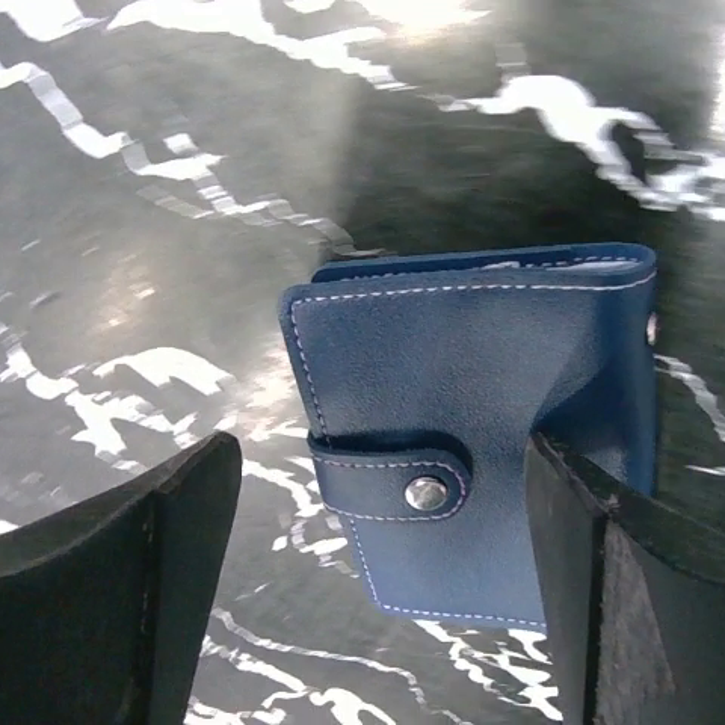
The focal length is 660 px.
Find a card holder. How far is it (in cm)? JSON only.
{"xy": [470, 351], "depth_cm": 13.2}
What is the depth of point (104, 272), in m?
0.163
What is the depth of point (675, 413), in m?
0.150
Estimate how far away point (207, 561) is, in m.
0.124
